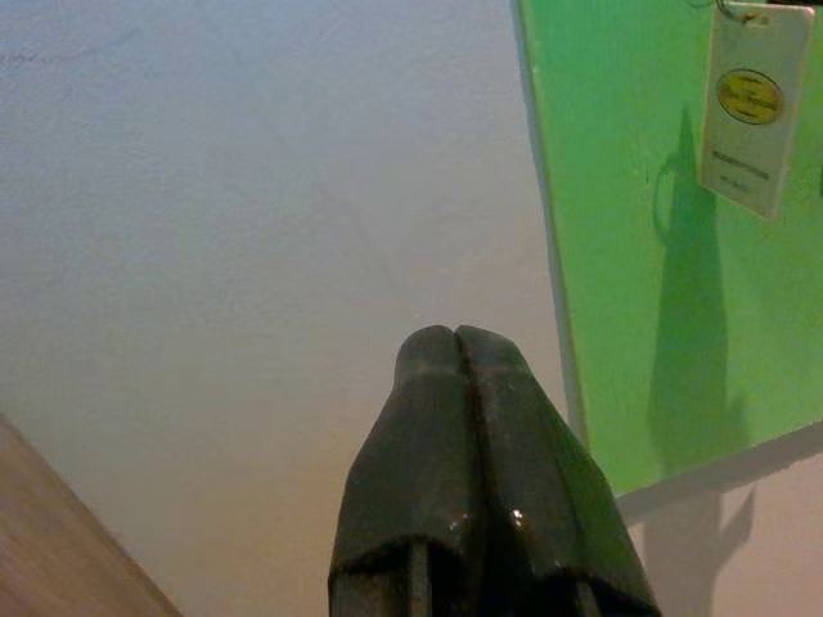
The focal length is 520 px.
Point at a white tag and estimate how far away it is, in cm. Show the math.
Pixel: (750, 104)
Opposite edges: (706, 99), (796, 113)
Apparent span = √((796 - 706)² + (113 - 99)²) = 91 px
True span ≈ 4.1 cm
Distance from the camera = focal length × true span / apparent span = 520 × 4.1 / 91 = 23.4 cm
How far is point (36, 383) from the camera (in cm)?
25.6
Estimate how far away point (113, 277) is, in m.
0.243
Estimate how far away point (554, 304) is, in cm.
29.1
